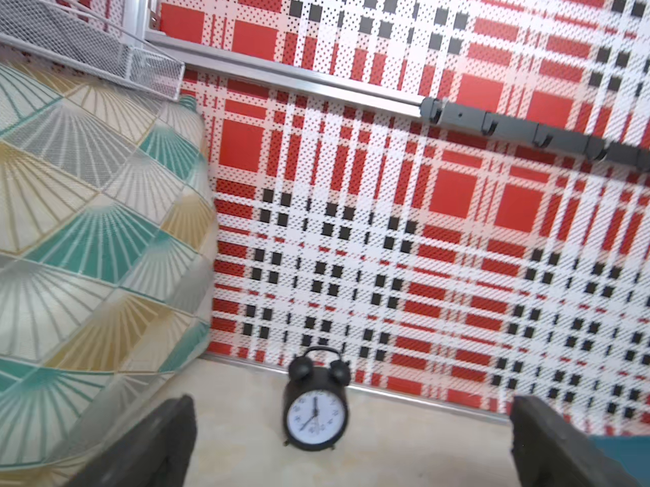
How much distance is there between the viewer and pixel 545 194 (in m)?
0.546

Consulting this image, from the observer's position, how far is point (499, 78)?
0.507m

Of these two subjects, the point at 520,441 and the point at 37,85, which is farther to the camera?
the point at 37,85

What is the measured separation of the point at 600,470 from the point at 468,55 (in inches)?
22.39

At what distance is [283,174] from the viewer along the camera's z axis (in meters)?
0.581

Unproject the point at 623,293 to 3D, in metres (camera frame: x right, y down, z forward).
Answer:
(0.532, 0.083, 0.575)

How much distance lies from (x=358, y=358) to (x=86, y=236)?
1.589 ft

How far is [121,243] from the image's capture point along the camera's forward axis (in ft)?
1.091

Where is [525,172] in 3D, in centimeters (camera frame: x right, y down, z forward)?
(33.5, -11.1, 54.0)

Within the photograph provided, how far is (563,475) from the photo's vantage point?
7.2 cm

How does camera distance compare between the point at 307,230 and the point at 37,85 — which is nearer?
the point at 37,85

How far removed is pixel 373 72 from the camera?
523mm

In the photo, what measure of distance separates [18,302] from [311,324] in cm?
43.3

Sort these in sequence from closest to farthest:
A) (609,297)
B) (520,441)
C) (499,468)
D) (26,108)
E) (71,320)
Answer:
(520,441), (26,108), (71,320), (499,468), (609,297)

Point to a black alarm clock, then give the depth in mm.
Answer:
(315, 413), 455 mm

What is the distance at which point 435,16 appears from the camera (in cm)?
49.7

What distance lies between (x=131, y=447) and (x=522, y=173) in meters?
0.610

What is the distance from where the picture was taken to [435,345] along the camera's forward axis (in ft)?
2.082
